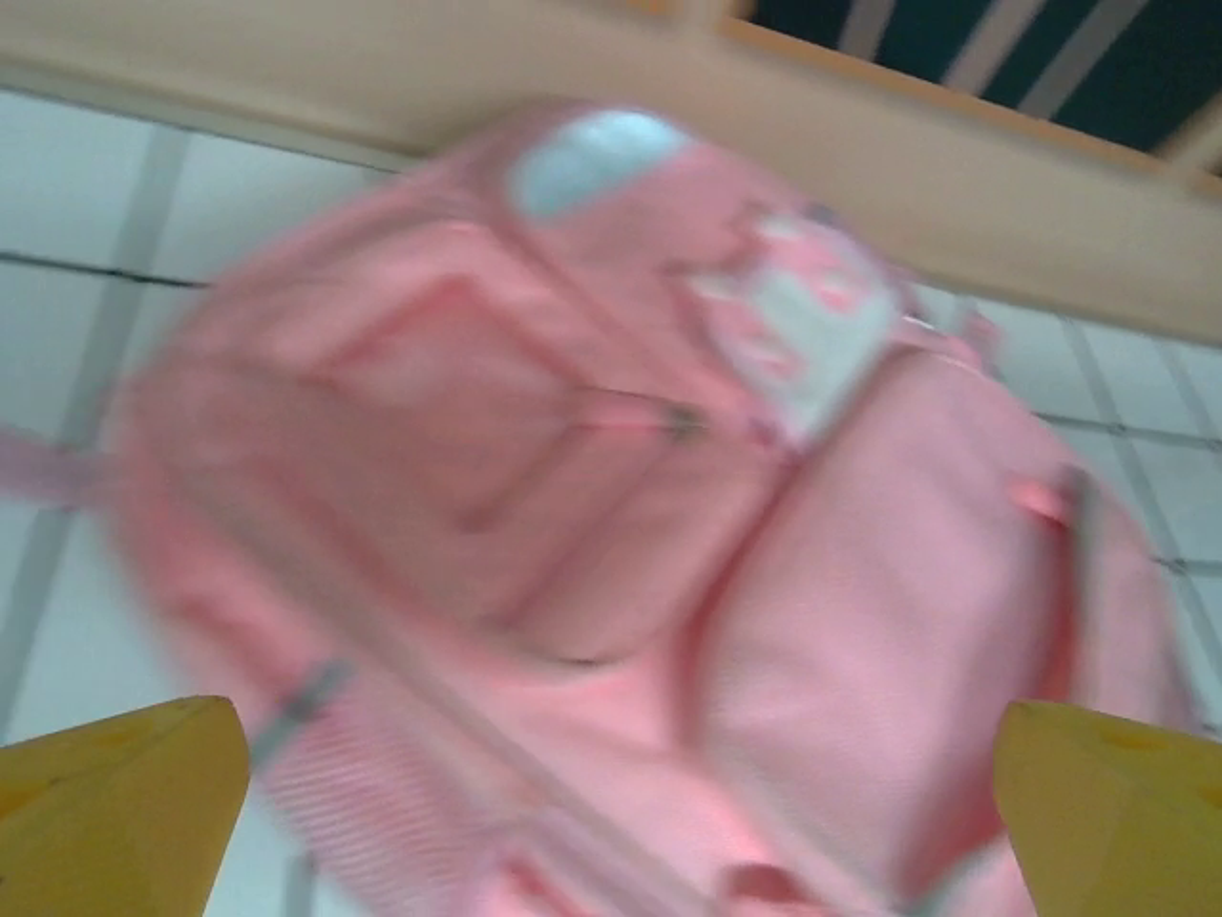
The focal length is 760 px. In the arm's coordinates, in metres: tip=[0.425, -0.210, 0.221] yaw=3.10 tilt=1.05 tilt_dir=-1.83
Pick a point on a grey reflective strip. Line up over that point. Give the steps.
Grey reflective strip: pixel (319, 688)
Going straight down, the gripper lands at: (420, 843)
Offset right in the image ≈ -0.037 m
Offset up in the image ≈ 0.042 m
Image right, in the arm's axes = (cos(yaw), sin(yaw)) = (cos(3.10), sin(3.10)) = (-0.999, 0.042)
Image up, in the arm's axes = (-sin(yaw), cos(yaw)) = (-0.042, -0.999)
Move = offset right × image right + offset up × image up = -0.037 × (-0.999, 0.042) + 0.042 × (-0.042, -0.999) = (0.035, -0.044) m
Goal = tip + move = (0.425, -0.210) + (0.035, -0.044) = (0.460, -0.254) m
Distance to move = √(0.035² + (-0.044)²) = 0.056 m
Lined up already (within 0.02 m)? 0.056 ≥ 0.02, so no
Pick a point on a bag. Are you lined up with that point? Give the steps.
Bag: pixel (617, 572)
Going straight down, the gripper lands at: (420, 843)
Offset right in the image ≈ 0.040 m
Offset up in the image ≈ 0.070 m
Image right, in the arm's axes = (cos(yaw), sin(yaw)) = (cos(3.10), sin(3.10)) = (-0.999, 0.042)
Image up, in the arm's axes = (-sin(yaw), cos(yaw)) = (-0.042, -0.999)
Move = offset right × image right + offset up × image up = 0.040 × (-0.999, 0.042) + 0.070 × (-0.042, -0.999) = (-0.043, -0.068) m
Goal = tip + move = (0.425, -0.210) + (-0.043, -0.068) = (0.382, -0.278) m
Distance to move = √((-0.043)² + (-0.068)²) = 0.080 m
Lined up (within 0.02 m)? 0.080 ≥ 0.02, so no
